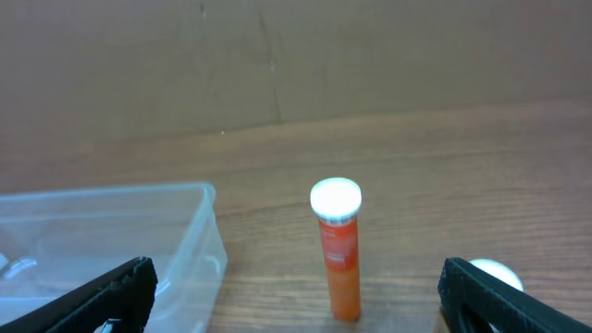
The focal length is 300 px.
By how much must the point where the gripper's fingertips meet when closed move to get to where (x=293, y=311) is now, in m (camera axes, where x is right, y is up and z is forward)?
(0.001, -0.103, 0.188)

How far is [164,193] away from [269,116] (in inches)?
13.68

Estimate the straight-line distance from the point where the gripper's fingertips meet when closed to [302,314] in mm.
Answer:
211

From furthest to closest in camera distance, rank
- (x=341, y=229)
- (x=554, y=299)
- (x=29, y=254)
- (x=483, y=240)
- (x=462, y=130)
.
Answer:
(x=462, y=130) → (x=29, y=254) → (x=483, y=240) → (x=554, y=299) → (x=341, y=229)

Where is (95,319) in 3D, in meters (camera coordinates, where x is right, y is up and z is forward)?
(-0.046, -0.036, 0.069)

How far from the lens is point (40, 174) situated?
610mm

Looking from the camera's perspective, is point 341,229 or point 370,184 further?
point 370,184

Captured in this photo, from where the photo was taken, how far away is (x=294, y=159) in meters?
0.505

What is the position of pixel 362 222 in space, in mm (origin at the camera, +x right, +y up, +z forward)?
(83, -69, 362)

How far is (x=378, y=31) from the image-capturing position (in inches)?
20.33

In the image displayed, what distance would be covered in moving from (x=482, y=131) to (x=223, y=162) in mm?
438

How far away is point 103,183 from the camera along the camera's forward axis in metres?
0.536

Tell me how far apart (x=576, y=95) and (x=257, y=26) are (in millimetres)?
588

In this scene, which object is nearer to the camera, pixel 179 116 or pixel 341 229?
pixel 341 229

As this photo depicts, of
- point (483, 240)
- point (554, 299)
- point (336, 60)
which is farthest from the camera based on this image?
point (336, 60)

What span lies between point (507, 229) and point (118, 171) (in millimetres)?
614

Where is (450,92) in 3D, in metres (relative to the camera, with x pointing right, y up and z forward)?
(0.298, 0.137, 0.564)

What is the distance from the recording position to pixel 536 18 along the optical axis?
485 millimetres

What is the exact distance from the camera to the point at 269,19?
0.520 m

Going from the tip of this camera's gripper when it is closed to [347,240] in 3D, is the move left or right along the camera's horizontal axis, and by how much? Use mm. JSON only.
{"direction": "right", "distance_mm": 37}

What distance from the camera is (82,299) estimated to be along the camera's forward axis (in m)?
0.066

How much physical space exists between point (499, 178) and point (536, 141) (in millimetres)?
121

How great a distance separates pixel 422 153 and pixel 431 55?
194 mm

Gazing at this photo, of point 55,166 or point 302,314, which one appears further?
point 55,166

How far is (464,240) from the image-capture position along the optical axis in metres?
0.317

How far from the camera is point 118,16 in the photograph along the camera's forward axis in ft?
1.751

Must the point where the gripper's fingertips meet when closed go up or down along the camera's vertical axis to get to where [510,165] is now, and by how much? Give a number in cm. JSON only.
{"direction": "up", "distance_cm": 3.5}
